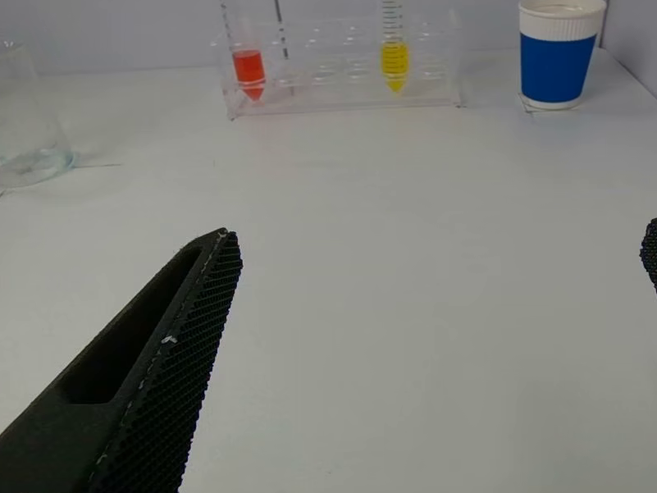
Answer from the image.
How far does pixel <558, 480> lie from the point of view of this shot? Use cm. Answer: 21.3 centimeters
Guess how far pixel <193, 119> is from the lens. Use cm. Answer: 57.5 centimeters
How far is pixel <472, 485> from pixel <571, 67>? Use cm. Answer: 39.9 centimeters
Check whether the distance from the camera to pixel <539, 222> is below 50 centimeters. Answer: yes
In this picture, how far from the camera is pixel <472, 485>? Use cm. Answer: 21.8 centimeters
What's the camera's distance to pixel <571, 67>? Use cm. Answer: 46.8 centimeters
